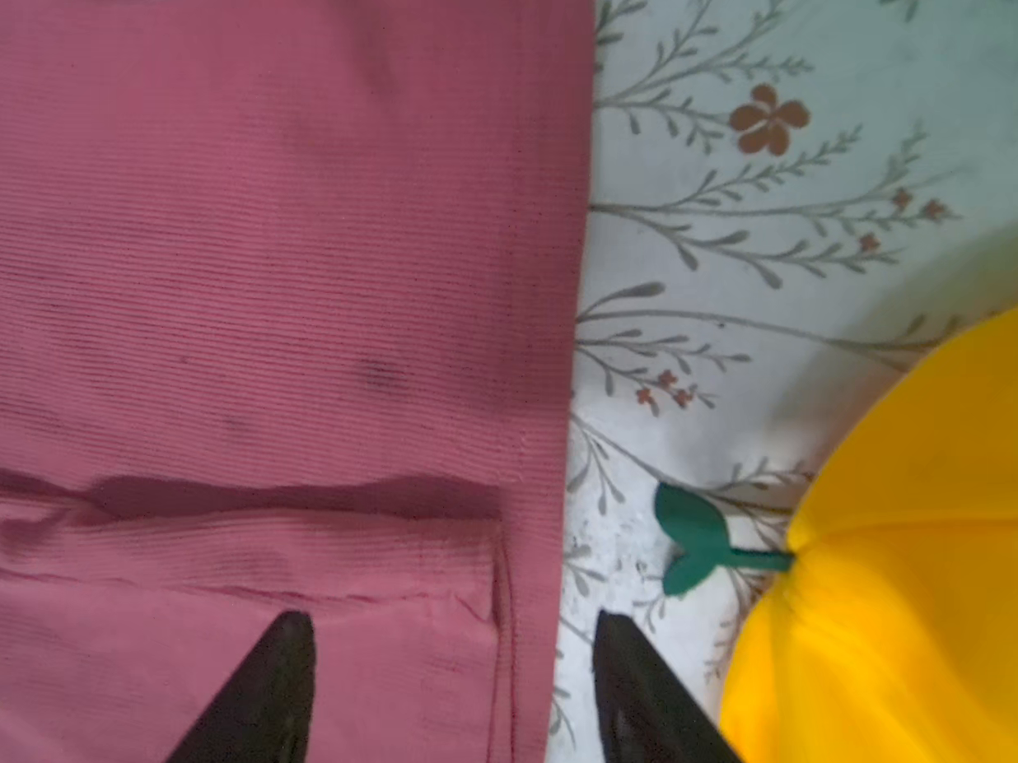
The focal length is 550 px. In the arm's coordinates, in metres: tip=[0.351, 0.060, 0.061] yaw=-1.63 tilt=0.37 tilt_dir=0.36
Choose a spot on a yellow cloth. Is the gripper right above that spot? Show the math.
Yellow cloth: at (989, 671)
Where the gripper would land: (484, 526)
Offset right in the picture ≈ 0.090 m
Offset up in the picture ≈ -0.003 m
Picture right, in the arm's axes = (cos(yaw), sin(yaw)) = (cos(-1.63), sin(-1.63)) = (-0.059, -0.998)
Picture up, in the arm's axes = (-sin(yaw), cos(yaw)) = (0.998, -0.059)
Move = offset right × picture right + offset up × picture up = 0.090 × (-0.059, -0.998) + (-0.003) × (0.998, -0.059) = (-0.008, -0.090) m
Target = tip + move = (0.351, 0.060) + (-0.008, -0.090) = (0.343, -0.030) m
Distance to move = √((-0.008)² + (-0.090)²) = 0.090 m
Lined up (within 0.02 m)? 0.090 ≥ 0.02, so no
